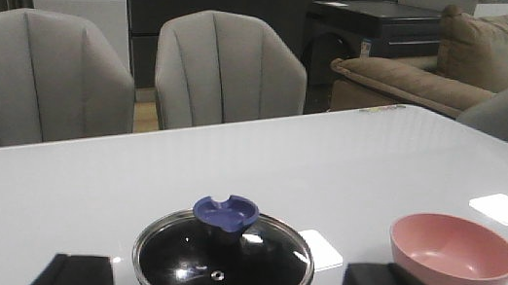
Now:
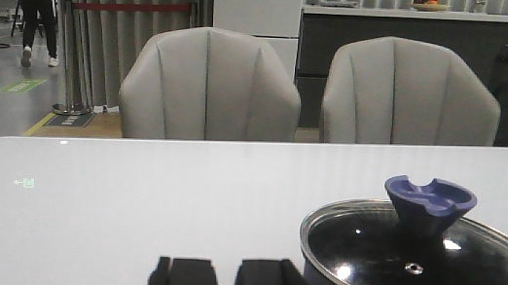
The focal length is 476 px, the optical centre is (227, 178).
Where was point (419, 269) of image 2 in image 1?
[222, 275]
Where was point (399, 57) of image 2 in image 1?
[219, 30]
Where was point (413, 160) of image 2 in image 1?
[236, 137]
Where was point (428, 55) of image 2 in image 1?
[244, 27]
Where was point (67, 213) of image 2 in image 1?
out of view
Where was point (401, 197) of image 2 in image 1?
[204, 221]
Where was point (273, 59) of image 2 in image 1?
[101, 40]
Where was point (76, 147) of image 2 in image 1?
out of view
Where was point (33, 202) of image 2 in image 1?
out of view
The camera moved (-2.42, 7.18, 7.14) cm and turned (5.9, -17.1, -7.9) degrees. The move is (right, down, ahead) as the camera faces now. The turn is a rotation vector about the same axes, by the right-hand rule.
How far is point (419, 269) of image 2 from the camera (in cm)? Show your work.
Same point in image 1: (222, 275)
Lens distortion: small
With the camera's turn undone = (222, 275) rotated by (-5.9, 17.1, 7.9) degrees = (351, 341)
Disparity in y = 341 - 269 = 72 px
Pixels from centre = 341 - 178 = 163 px
Depth = (focal length * move down - pixels from centre * move ahead) / disparity = (476 * 7.18 - 163 * 7.14) / 72 = (3417.68 - 1163.82) / 72 = 2253.86 / 72 = 31.3 cm
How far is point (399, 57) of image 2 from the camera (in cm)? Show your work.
Same point in image 1: (219, 30)
Lens distortion: small
With the camera's turn undone = (219, 30) rotated by (-5.9, 17.1, 7.9) degrees = (381, 87)
Disparity in y = 87 - 57 = 30 px
Pixels from centre = 87 - 178 = -91 px
Depth = (focal length * move down - pixels from centre * move ahead) / disparity = (476 * 7.18 - (-91) * 7.14) / 30 = (3417.68 - (-649.74)) / 30 = 4067.42 / 30 = 135.6 cm
